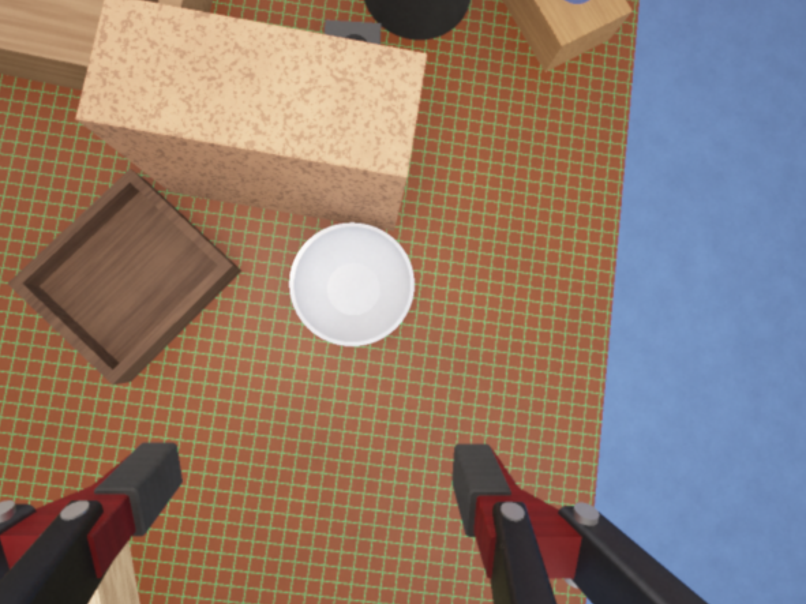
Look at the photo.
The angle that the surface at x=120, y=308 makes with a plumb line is 90 degrees.
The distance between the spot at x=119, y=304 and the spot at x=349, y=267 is 171 millimetres.
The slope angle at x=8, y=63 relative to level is 90 degrees.
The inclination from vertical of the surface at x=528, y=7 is 1 degree.
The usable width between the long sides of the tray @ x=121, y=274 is 88 millimetres.
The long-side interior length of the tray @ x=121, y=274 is 101 millimetres.
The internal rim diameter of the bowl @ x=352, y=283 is 82 millimetres.
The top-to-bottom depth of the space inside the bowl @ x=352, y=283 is 27 millimetres.
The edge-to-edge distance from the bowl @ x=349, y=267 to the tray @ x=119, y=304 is 44 millimetres.
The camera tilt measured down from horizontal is 82 degrees.
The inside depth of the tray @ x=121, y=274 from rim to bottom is 14 millimetres.
